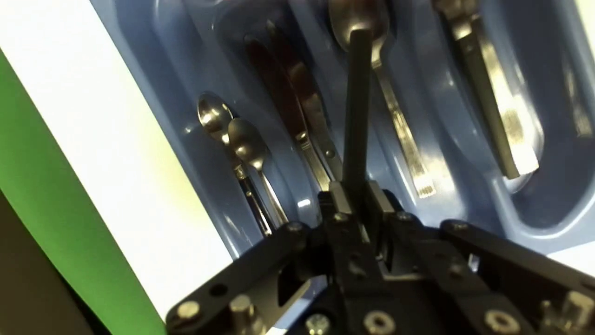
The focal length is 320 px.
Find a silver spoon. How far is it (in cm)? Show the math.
Position in the image: (357, 111)
Opposite edges: (345, 118), (367, 118)
Size in pixels = 367 - 345 = 22 px
Physical size ≈ 1.1 cm
Distance = focal length × physical size / size in pixels = 320 × 1.1 / 22 = 16.0 cm
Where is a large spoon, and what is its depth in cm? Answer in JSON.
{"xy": [395, 111], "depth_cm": 25.3}
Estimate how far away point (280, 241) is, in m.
0.113
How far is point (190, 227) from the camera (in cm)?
32.6
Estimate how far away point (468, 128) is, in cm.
24.2
